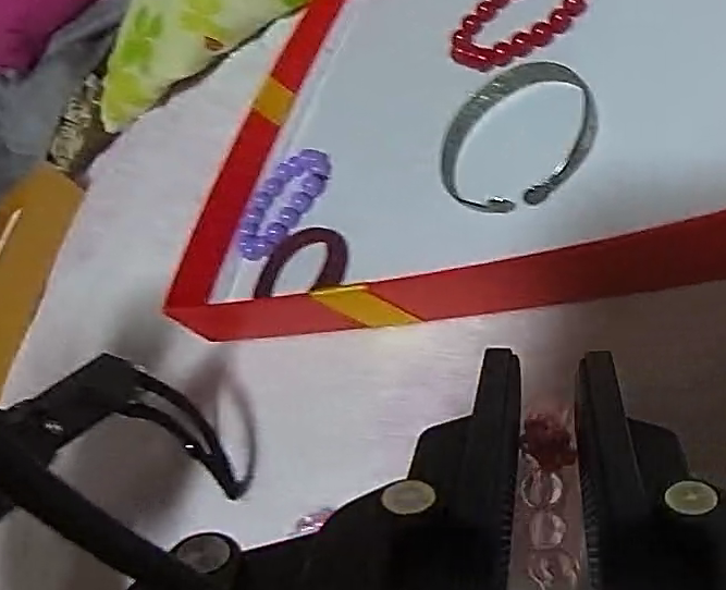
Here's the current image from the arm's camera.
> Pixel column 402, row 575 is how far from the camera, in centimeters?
It's 7.8 cm away.
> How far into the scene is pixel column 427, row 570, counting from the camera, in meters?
I'd say 0.079 m.
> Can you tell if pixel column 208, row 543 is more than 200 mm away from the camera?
Nope
